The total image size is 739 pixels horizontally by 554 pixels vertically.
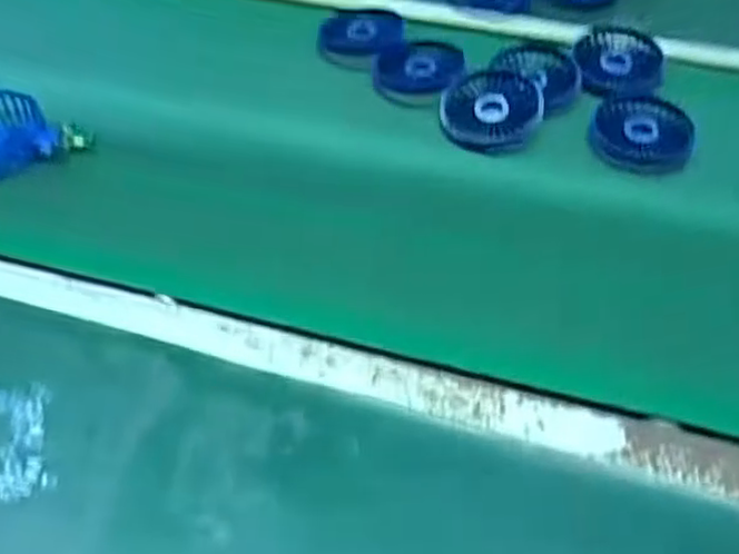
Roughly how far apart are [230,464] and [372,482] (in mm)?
88

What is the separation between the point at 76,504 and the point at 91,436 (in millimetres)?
43

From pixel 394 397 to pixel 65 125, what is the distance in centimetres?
38.0

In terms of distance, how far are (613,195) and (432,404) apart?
29.2 cm

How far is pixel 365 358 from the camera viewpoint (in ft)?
1.700

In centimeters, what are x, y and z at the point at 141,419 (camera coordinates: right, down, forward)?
(-14.5, 9.1, 48.8)

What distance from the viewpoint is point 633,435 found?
48.3 centimetres

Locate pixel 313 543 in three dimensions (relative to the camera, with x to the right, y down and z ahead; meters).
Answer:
(-0.032, 0.152, 0.436)

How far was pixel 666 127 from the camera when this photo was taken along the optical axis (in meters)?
0.660

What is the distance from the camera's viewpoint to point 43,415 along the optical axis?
1.587 ft

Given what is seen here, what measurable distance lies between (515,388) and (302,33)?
454 mm

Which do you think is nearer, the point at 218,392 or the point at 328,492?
the point at 328,492

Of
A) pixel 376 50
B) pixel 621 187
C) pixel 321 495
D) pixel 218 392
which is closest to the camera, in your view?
pixel 321 495

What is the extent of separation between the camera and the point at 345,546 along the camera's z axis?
43.5 centimetres

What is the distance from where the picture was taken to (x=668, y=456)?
472 millimetres

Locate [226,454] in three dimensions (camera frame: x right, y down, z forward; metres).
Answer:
(-0.089, 0.110, 0.474)

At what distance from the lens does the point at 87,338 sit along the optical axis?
52.7 cm

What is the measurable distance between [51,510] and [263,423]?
0.133 m

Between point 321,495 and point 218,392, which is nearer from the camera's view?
point 321,495

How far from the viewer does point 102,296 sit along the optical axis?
55.5 cm

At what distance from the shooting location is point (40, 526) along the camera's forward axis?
1.460 ft

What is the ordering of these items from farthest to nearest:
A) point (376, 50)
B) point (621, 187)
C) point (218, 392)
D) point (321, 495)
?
point (376, 50)
point (621, 187)
point (218, 392)
point (321, 495)

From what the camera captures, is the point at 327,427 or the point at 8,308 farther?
the point at 8,308
